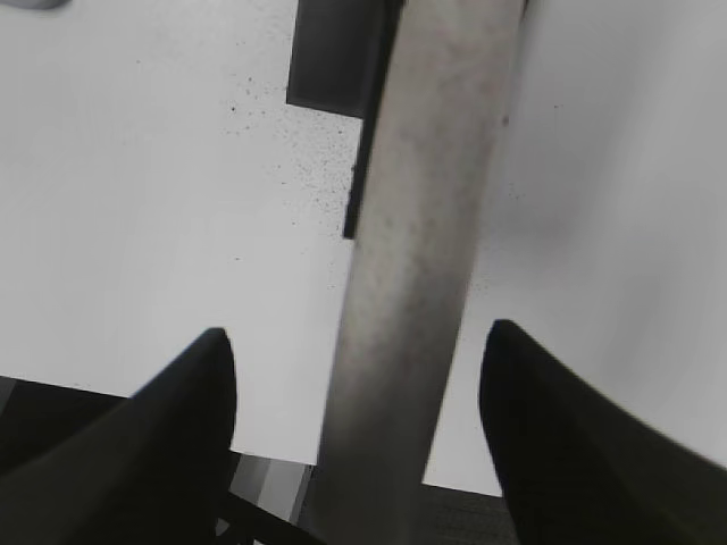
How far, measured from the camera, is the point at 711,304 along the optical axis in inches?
9.71

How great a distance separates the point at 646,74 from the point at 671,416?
0.168m

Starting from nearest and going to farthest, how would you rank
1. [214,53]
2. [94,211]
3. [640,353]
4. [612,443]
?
[612,443] < [214,53] < [94,211] < [640,353]

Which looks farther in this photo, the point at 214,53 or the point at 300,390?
the point at 300,390

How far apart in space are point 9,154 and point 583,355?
26.2cm

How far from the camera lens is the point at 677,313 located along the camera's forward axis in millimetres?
249

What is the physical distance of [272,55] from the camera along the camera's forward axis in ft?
0.680

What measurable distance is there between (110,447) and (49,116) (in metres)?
0.187

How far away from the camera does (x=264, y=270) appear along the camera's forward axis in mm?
246

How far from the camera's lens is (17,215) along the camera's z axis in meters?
0.239

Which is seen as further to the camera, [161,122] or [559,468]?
[161,122]

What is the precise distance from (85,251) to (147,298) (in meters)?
0.033

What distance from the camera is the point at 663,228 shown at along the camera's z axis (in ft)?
0.760

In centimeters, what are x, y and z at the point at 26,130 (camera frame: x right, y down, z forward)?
(-13.4, -4.8, 22.3)

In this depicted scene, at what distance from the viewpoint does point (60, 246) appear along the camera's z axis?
0.245 m

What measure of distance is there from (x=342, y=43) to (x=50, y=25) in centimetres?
10.7

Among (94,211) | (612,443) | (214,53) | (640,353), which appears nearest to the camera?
(612,443)

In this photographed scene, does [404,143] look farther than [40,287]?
No

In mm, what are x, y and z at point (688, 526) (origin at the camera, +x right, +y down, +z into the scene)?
(35, 30, 60)

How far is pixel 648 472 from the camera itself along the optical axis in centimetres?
7.0

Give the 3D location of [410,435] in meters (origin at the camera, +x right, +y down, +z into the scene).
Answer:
(0.007, 0.030, 0.090)

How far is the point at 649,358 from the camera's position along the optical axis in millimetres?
260

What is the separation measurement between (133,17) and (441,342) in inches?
7.11
